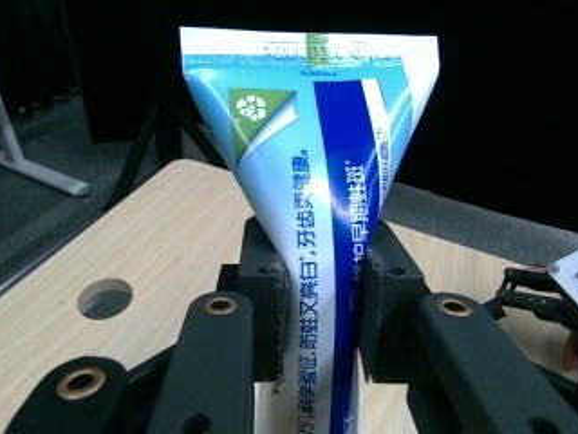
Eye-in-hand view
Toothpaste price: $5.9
Are the camera and the point at (313, 230) separated by more than 4 centimeters? Return a boolean.
Answer: true
Length of the straight line joining the point at (472, 339) and the point at (228, 326)?
Answer: Estimated: 3.9 centimeters.
So how far is the point at (161, 111) from the tube at (320, 225)?
Answer: Looks like 149.3 centimeters.
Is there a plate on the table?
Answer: No, there is no plate on the table.
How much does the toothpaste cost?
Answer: The toothpaste costs $5.9.
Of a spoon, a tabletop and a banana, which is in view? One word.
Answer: Tabletop
Of the two, the tube at (320, 225) and the point at (161, 111), which one is farther back?
Answer: The point at (161, 111) is farther.
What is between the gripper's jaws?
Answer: A blue and white tube with Chinese writing is between the gripper's jaws.
